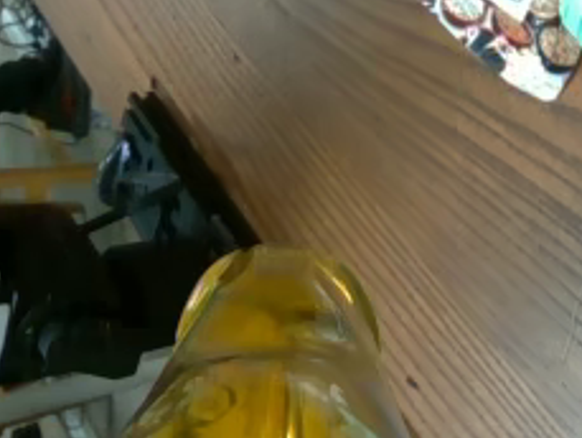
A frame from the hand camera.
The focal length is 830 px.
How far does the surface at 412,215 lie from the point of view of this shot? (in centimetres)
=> 39.8 cm
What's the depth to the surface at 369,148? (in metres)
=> 0.417 m
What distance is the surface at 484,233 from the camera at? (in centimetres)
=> 36.5 cm
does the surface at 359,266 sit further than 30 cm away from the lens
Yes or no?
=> yes
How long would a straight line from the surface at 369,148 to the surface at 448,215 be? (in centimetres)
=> 6.0 cm
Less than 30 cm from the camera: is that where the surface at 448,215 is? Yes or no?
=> no
